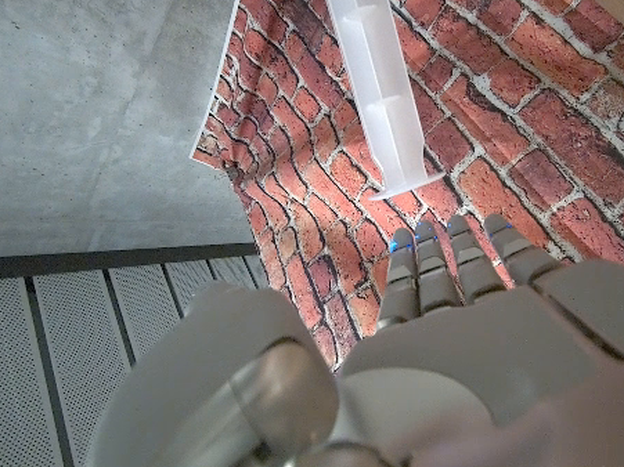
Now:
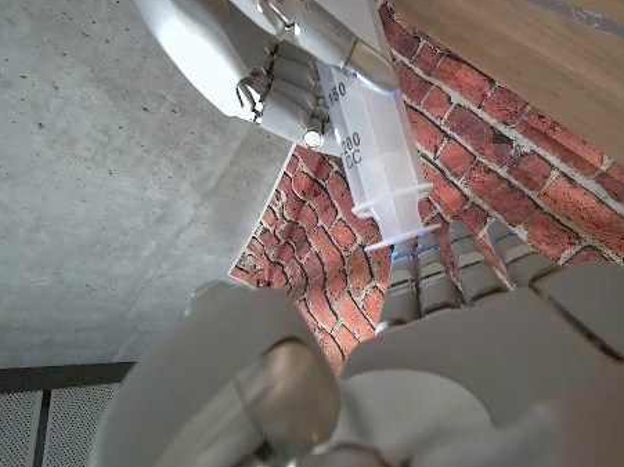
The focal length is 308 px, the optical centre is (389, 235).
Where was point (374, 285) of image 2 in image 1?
[340, 150]
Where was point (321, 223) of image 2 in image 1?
[282, 93]
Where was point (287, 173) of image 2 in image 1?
[236, 33]
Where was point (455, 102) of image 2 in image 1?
out of view
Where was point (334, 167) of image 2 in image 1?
[289, 26]
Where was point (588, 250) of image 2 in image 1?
[546, 93]
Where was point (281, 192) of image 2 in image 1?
[233, 58]
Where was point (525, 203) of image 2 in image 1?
[491, 50]
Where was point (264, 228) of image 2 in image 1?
[221, 103]
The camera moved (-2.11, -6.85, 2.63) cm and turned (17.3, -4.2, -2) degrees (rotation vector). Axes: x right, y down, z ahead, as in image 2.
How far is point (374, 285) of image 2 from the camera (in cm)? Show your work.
Same point in image 1: (340, 150)
Lens distortion: small, but non-square pixels can throw off triangulation
Depth by eye ≈ 69.8 cm
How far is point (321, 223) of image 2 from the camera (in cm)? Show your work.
Same point in image 1: (282, 93)
Lens distortion: small, but non-square pixels can throw off triangulation
Depth by eye ≈ 95.7 cm
